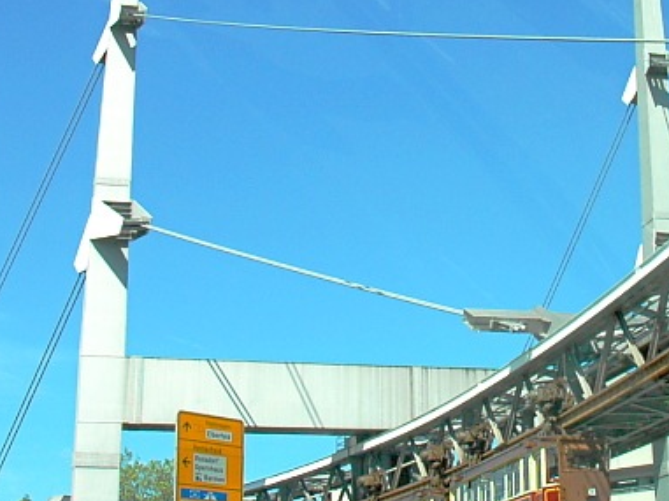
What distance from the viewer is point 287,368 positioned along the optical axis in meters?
33.3

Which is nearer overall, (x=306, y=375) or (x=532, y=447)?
(x=532, y=447)

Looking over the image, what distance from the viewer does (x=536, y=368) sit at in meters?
26.2

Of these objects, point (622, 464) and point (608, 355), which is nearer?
point (608, 355)

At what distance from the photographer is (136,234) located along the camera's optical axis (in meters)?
31.8

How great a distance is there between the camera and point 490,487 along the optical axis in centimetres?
2708

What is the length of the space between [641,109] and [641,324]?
45.1 ft

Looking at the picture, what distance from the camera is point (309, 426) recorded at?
109ft

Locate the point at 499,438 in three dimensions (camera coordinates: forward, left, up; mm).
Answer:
(28100, -4103, -4680)

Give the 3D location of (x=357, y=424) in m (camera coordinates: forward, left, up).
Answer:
(33.80, -0.69, -5.23)

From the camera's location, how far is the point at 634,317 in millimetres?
23719

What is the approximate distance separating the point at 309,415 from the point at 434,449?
4262 millimetres

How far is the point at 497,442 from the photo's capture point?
28.3 meters

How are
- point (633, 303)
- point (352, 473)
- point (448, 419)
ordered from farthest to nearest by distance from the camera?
1. point (352, 473)
2. point (448, 419)
3. point (633, 303)

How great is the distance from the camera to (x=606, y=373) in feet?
77.3

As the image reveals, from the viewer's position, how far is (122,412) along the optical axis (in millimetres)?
31136

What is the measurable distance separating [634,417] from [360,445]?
12846 mm

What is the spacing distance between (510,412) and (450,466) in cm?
411

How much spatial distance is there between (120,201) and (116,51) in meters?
5.06

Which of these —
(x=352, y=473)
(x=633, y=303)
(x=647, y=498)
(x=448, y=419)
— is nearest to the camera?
(x=633, y=303)

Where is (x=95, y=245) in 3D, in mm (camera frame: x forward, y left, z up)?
(32056, 6832, 151)

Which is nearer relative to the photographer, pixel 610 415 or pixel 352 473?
pixel 610 415

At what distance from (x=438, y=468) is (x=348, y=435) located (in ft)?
14.4
